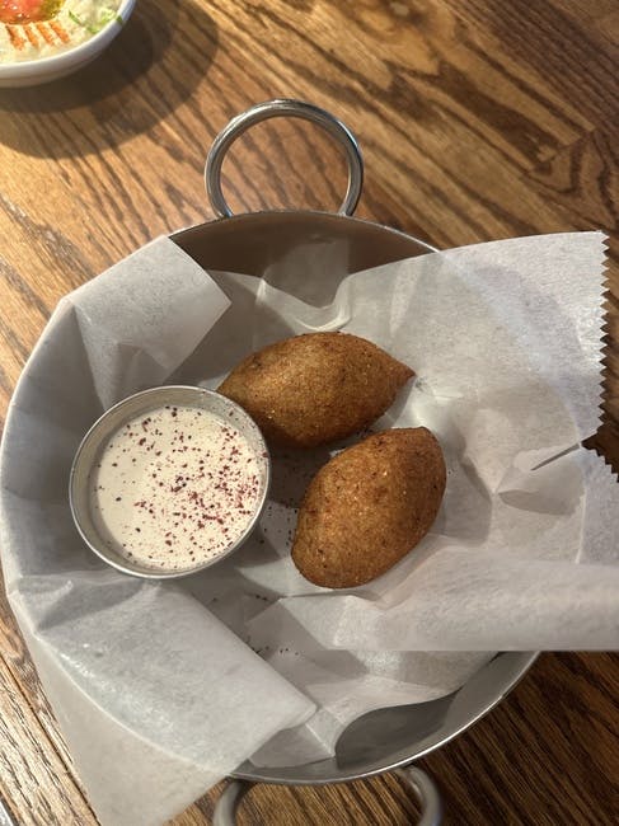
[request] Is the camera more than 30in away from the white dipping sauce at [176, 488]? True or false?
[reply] false
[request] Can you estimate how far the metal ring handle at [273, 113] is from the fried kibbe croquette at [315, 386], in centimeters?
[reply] 9cm
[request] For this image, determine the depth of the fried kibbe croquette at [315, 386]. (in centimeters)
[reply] 43cm
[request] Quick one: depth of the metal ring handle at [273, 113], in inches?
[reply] 17in
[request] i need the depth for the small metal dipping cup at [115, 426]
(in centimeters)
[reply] 44cm
